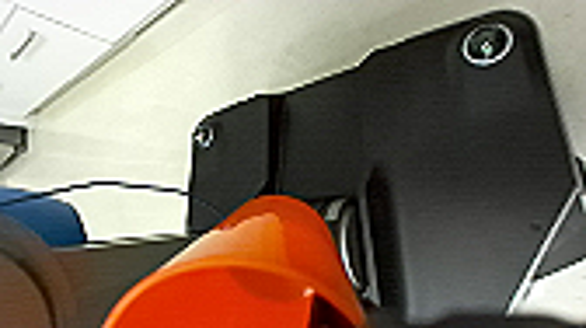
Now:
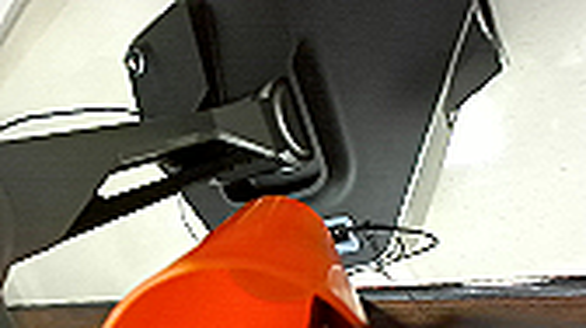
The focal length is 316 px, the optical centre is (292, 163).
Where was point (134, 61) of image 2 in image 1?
[201, 136]
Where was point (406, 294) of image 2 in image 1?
out of view
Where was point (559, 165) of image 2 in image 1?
out of view
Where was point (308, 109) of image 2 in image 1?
[373, 242]
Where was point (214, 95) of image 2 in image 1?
[271, 190]
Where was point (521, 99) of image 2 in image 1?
out of view
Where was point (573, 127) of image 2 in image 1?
out of view
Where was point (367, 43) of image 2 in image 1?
[450, 192]
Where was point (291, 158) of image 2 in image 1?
hidden
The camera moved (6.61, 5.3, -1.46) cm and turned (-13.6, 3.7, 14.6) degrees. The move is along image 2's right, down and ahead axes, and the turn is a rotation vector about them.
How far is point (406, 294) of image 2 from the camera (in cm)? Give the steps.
In image 1: out of view, so can't triangulate
Depth by eye ≈ 82.4 cm
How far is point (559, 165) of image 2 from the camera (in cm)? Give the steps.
In image 1: out of view, so can't triangulate
Depth by eye ≈ 59.6 cm
